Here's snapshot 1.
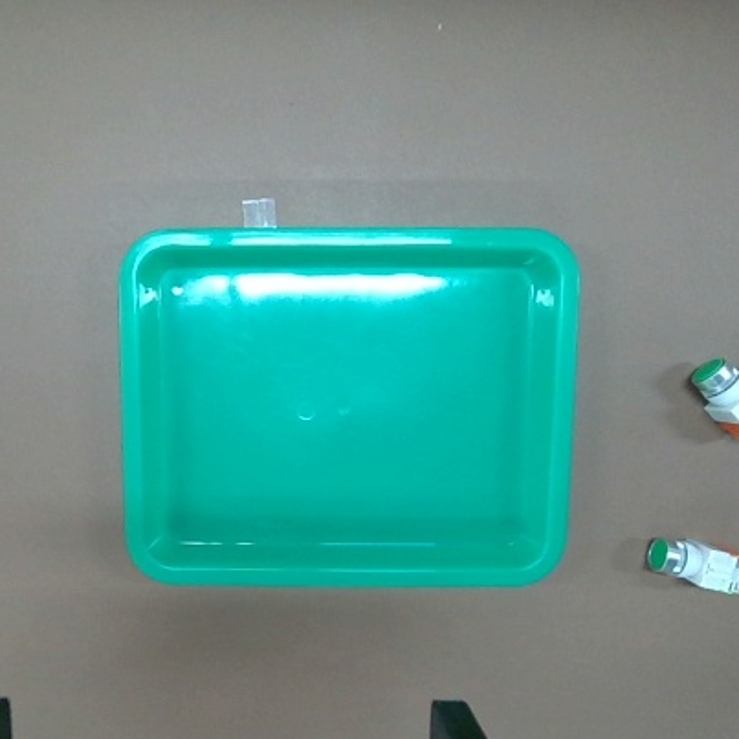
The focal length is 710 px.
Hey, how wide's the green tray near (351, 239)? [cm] Just about 34.0 cm.
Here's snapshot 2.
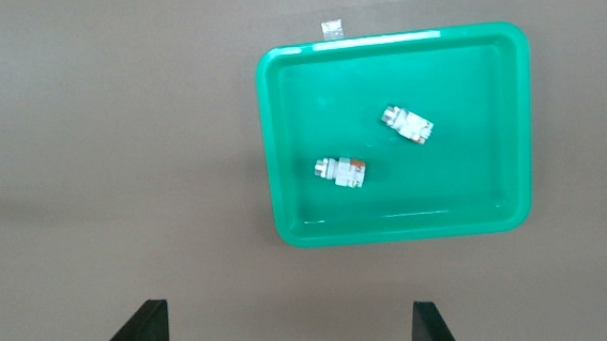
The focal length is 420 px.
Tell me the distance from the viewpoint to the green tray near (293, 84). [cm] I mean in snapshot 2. It's about 54.8 cm away.
